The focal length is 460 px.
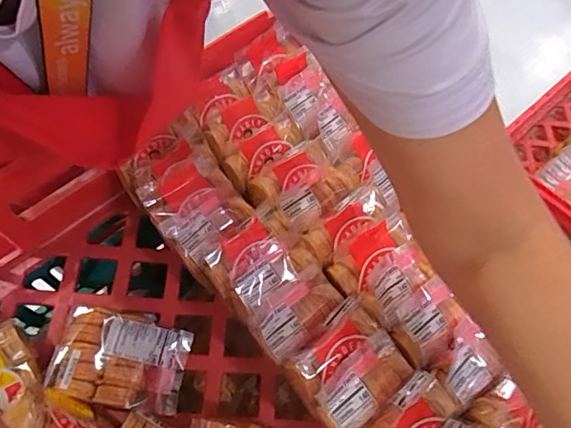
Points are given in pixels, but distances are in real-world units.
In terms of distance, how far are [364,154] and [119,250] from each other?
299 mm

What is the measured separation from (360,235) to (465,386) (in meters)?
0.158

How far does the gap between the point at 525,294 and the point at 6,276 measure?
0.496 meters

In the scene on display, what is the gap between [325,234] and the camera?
44.8cm

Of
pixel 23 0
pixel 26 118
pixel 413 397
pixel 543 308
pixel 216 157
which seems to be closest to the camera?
pixel 23 0

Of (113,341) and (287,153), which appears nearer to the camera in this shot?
(113,341)

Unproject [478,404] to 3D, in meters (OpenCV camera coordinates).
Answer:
(0.167, 0.165, 0.403)

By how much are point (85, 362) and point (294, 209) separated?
0.250m

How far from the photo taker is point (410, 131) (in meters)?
0.237

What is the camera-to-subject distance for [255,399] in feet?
1.667

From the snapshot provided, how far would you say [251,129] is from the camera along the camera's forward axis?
0.505 m

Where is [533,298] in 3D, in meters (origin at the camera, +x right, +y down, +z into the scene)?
(0.143, 0.049, 0.269)

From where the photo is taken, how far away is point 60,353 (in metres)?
0.432

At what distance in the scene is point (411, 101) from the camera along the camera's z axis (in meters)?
0.225

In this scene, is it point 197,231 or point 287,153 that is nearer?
point 197,231

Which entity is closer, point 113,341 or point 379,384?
point 379,384

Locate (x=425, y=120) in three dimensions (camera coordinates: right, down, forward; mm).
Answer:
(69, -46, 228)

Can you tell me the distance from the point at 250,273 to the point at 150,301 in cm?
15.2

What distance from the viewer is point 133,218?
536mm

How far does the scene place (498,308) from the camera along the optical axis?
0.285 metres

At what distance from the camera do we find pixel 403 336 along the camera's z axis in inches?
16.28

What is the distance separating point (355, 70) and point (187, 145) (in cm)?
28.0

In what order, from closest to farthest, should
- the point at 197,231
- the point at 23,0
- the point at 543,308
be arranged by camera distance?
the point at 23,0, the point at 543,308, the point at 197,231
